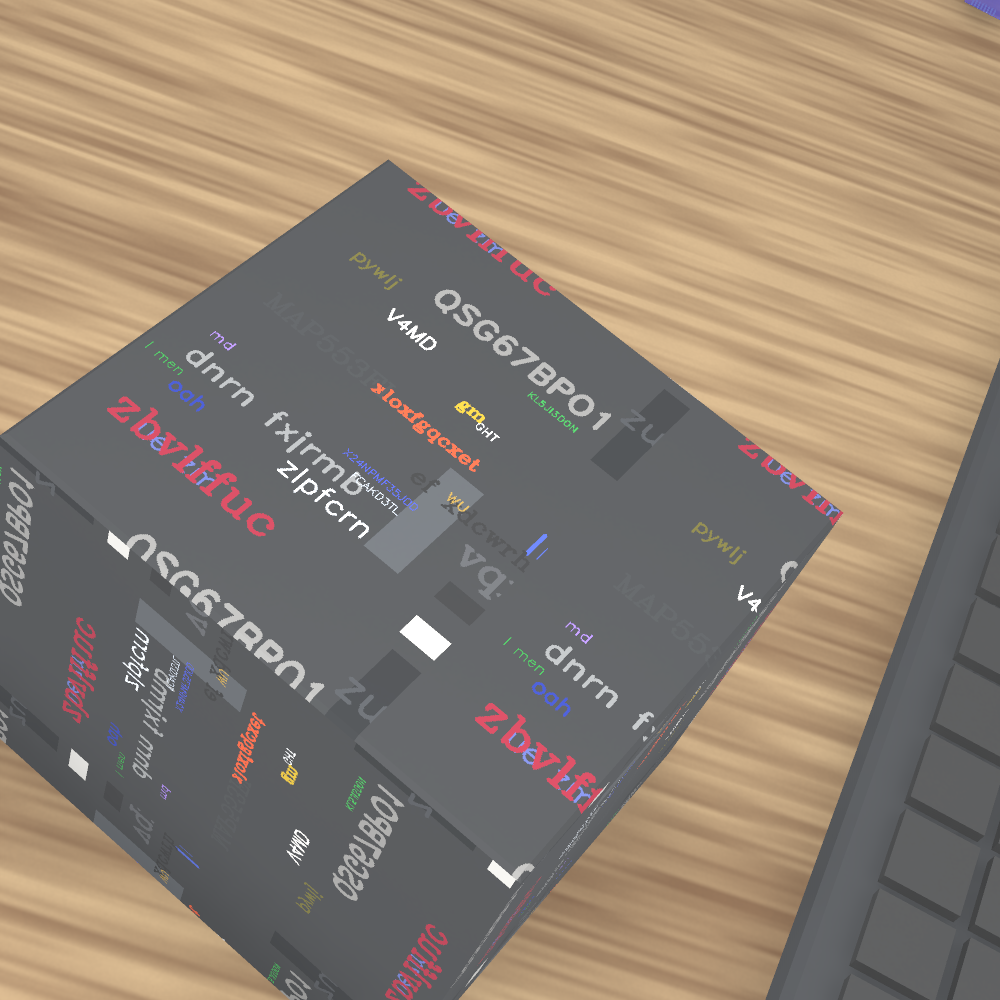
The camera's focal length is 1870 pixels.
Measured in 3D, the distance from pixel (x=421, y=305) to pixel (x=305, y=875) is 3.7 inches.
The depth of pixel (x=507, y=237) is 17.5 inches.
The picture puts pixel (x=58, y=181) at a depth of 16.4 inches.
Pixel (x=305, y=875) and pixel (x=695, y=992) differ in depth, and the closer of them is pixel (x=305, y=875).
